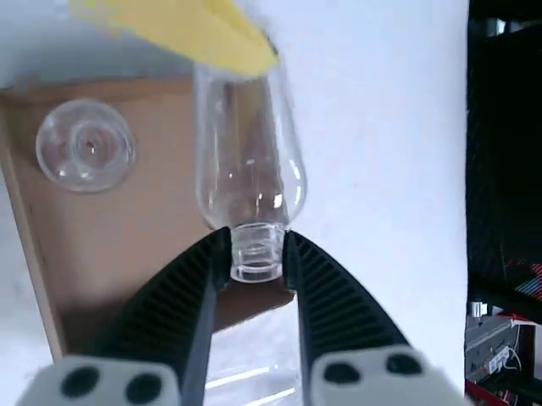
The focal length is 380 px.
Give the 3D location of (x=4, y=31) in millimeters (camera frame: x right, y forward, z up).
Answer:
(-158, 218, 99)

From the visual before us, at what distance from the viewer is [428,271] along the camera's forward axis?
1.382ft

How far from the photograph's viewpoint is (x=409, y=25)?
384 mm

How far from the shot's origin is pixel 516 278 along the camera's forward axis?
60.8cm

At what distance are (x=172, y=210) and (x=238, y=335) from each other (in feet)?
0.381

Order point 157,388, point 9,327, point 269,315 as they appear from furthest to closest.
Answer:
point 269,315 → point 9,327 → point 157,388

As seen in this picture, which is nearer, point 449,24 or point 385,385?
point 385,385

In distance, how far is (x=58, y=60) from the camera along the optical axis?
0.233 m

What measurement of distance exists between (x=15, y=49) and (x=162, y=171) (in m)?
0.109

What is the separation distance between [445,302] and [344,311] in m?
0.394

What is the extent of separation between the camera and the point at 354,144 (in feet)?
1.168

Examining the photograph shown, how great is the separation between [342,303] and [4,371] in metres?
0.235

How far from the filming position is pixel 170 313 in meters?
0.094

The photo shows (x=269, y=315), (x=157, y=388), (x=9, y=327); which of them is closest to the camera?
(x=157, y=388)

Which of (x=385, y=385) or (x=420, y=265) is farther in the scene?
(x=420, y=265)

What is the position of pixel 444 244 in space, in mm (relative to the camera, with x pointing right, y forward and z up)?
(187, 433, -46)

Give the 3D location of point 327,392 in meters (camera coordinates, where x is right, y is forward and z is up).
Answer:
(0.009, 0.073, -0.036)

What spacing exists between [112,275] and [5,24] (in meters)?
0.163

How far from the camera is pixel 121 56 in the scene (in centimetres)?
25.1

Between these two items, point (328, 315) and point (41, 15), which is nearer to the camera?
point (328, 315)

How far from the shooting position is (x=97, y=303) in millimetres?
251

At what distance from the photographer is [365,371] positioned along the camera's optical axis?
0.077 meters

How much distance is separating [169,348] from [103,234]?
190 mm
